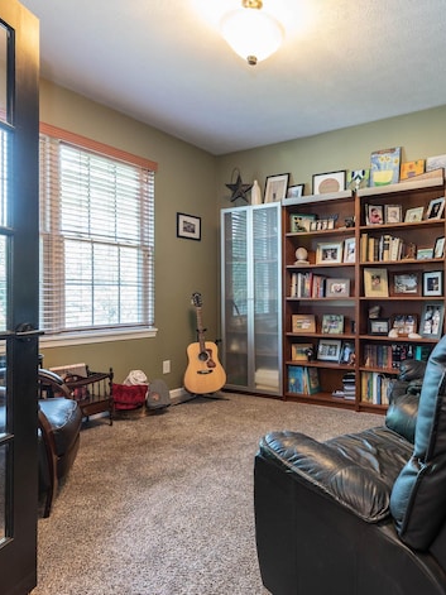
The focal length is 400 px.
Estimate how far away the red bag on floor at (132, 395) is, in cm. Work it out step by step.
Endpoints: (112, 392), (147, 392)
Actual size ≈ 28.6 cm
Size in the image = 147 - 112 = 35 px
Distance = focal length × actual size / size in the image = 400 × 28.6 / 35 = 326.9 cm
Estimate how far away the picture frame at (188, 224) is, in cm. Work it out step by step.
Endpoints: (188, 214), (188, 239)
Actual size ≈ 27.1 cm
Size in the image = 239 - 214 = 25 px
Distance = focal length × actual size / size in the image = 400 × 27.1 / 25 = 433.6 cm
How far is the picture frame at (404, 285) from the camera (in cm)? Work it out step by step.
Endpoints: (392, 284), (419, 284)
Actual size ≈ 23.7 cm
Size in the image = 419 - 392 = 27 px
Distance = focal length × actual size / size in the image = 400 × 23.7 / 27 = 351.1 cm
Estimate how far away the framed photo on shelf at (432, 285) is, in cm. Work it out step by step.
Endpoints: (432, 271), (432, 296)
Actual size ≈ 21.7 cm
Size in the image = 296 - 271 = 25 px
Distance = focal length × actual size / size in the image = 400 × 21.7 / 25 = 347.2 cm
